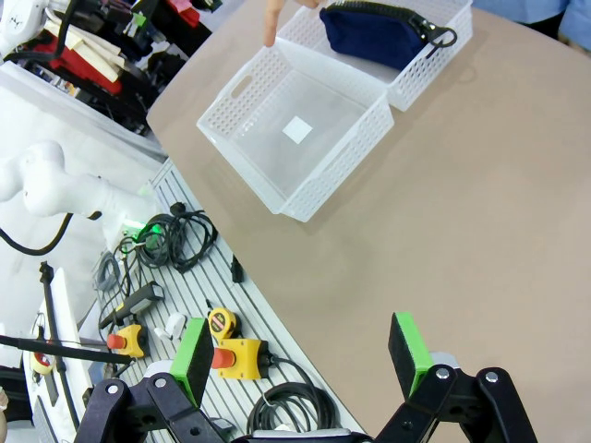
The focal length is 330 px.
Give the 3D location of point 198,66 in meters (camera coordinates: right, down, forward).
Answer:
(-0.263, -0.435, 0.813)

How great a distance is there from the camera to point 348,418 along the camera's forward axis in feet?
1.570

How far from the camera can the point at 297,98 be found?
0.565 m

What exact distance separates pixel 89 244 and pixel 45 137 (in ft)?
2.487

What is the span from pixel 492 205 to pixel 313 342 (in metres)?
0.280

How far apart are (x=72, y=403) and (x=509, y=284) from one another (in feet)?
3.547

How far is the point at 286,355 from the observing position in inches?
22.77

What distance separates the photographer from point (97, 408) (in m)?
0.073

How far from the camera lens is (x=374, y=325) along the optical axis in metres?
0.383

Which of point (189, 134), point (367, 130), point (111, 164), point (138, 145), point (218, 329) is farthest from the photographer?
point (138, 145)

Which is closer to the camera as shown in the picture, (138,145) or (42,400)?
(42,400)

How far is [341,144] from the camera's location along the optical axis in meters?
0.398

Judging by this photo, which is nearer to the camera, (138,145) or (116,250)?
(116,250)

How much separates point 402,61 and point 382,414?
1.576ft

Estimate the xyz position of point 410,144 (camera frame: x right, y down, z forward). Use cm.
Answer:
(15.6, -11.3, 42.7)

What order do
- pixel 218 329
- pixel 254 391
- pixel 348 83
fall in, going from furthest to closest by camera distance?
pixel 218 329, pixel 254 391, pixel 348 83

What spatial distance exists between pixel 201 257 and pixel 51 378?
730 mm

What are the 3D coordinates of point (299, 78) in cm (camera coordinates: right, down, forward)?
(0.8, -27.4, 57.7)

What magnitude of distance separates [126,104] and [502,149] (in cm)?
232.2

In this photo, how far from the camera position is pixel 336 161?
1.381 feet

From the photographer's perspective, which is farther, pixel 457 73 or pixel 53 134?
pixel 53 134

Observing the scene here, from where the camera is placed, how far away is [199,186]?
631 mm

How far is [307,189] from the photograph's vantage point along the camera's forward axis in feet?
1.378
